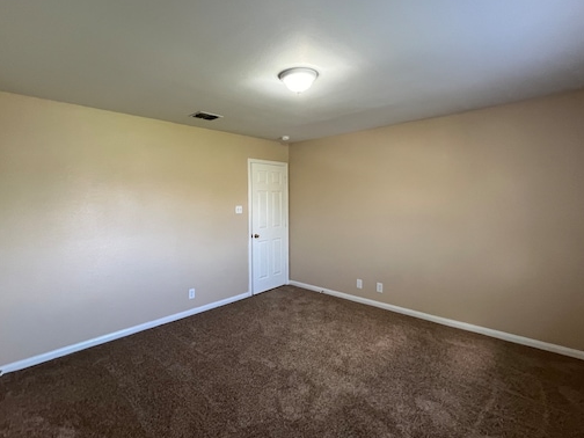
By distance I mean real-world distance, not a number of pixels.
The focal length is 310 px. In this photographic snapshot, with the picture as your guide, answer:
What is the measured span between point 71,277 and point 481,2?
3.78m

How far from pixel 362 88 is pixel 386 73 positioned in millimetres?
323

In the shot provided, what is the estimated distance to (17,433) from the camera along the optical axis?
195 cm

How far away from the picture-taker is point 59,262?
2.87 m

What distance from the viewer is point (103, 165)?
122 inches

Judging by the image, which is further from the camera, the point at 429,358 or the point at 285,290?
the point at 285,290

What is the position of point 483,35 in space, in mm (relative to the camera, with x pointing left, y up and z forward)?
(-1093, 1053, 1751)

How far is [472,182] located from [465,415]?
225cm

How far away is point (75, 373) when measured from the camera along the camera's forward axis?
8.63ft

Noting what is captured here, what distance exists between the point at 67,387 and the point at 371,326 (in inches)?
117

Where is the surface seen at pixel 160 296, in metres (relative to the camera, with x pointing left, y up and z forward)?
(1.59, -0.92, 3.66)

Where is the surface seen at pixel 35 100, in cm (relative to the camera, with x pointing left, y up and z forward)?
(232, 107, 265)

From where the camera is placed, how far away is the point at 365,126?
13.2 ft

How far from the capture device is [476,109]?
3274mm

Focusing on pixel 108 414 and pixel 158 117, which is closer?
pixel 108 414

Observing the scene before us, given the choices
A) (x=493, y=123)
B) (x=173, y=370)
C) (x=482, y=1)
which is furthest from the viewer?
(x=493, y=123)

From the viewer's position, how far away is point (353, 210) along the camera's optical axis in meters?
4.39

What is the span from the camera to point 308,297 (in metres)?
4.62

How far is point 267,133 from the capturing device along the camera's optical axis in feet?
14.2

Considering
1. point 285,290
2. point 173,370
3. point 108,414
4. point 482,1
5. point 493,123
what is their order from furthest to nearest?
1. point 285,290
2. point 493,123
3. point 173,370
4. point 108,414
5. point 482,1

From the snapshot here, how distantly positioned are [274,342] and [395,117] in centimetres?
285

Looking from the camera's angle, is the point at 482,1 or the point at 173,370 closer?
the point at 482,1

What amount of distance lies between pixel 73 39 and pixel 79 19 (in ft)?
0.87
